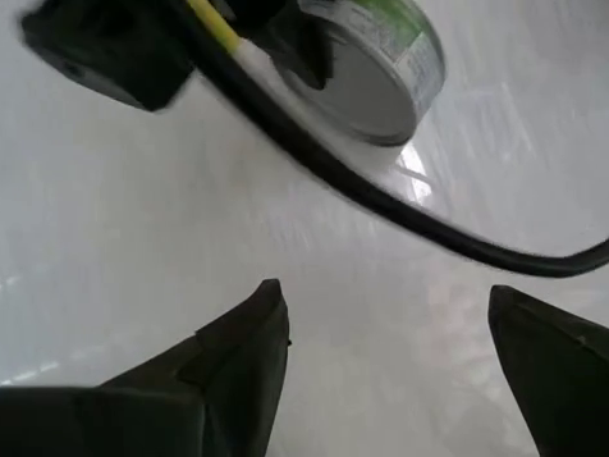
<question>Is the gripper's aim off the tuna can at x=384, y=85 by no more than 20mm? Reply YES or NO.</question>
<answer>NO</answer>
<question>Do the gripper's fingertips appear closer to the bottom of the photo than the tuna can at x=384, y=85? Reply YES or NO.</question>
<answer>YES.</answer>
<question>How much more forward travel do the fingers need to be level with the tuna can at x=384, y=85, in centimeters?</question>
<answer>9.7cm from the fingertips.</answer>
